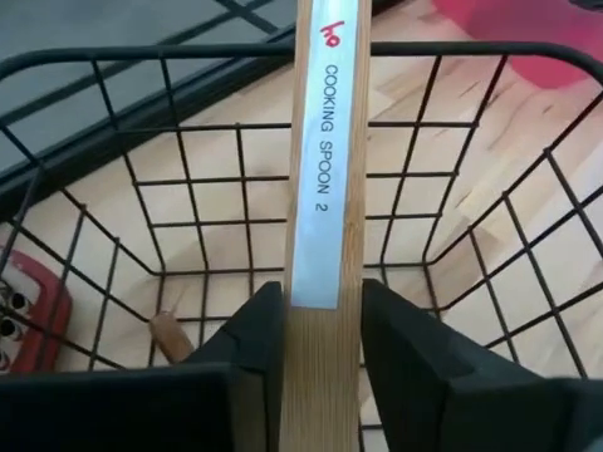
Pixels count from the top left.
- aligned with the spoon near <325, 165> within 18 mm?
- nope
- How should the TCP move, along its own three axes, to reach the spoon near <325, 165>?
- left: 2 mm, then up: 35 mm, then forward: 7 mm
